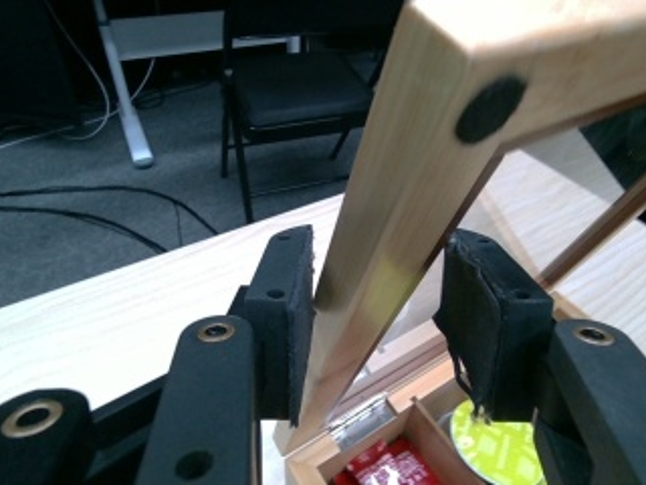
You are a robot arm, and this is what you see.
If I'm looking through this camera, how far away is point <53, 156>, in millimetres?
It's roughly 1645 millimetres from the lens.
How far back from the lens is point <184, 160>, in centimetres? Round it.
The depth is 167 centimetres.
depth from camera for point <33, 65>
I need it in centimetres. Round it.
Its depth is about 143 centimetres.
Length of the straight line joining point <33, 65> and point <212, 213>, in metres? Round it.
It comes to 0.73 metres.
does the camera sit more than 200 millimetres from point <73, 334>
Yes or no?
yes
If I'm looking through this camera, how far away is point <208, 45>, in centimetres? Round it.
It's roughly 183 centimetres from the lens.
